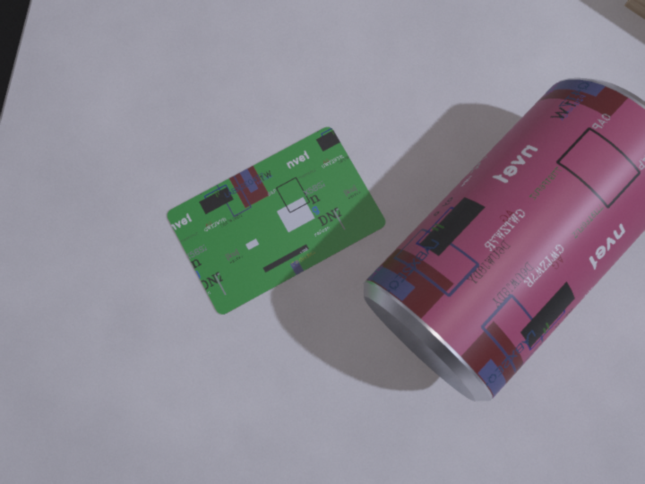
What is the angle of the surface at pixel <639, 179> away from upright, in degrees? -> 65 deg.
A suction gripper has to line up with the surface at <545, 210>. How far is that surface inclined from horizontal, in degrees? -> 7 deg.
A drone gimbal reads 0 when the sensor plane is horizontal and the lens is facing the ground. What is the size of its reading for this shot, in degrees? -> 9 deg.
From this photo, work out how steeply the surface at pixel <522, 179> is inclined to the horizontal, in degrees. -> 30 deg.
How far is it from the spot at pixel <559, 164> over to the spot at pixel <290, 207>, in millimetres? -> 119 mm.
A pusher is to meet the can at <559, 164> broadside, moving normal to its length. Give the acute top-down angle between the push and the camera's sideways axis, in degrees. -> 45 deg.
